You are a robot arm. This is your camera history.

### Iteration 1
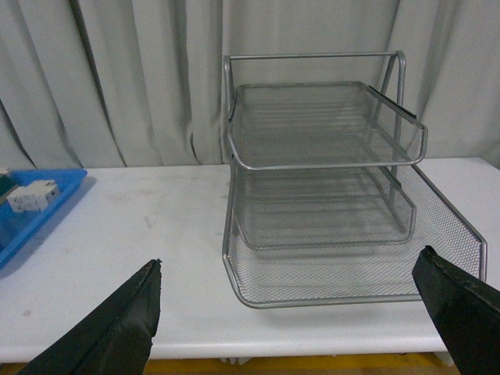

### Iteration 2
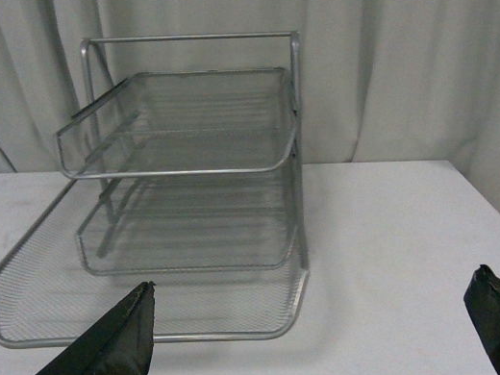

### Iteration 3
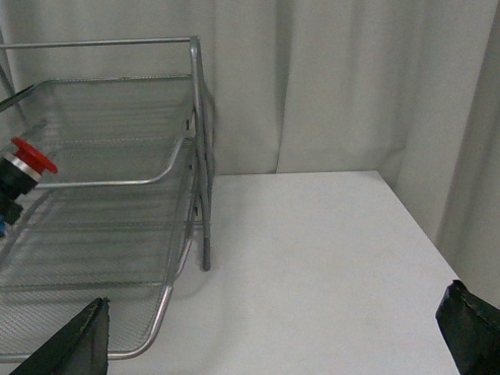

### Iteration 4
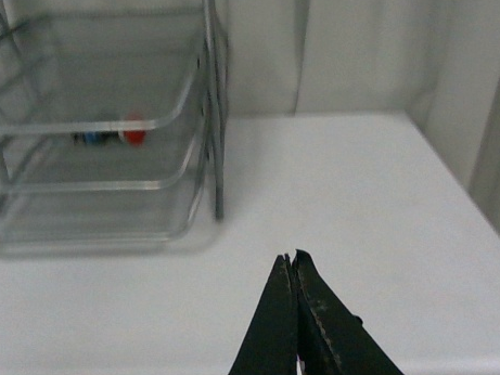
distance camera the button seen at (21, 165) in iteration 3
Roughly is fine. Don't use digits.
twenty-six centimetres
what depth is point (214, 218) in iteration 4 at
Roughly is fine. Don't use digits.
fifty-three centimetres
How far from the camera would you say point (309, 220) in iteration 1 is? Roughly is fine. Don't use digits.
fifty-six centimetres
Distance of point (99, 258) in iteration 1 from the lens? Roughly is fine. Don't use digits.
forty-nine centimetres
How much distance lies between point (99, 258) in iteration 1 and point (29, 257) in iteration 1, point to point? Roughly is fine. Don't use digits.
twelve centimetres
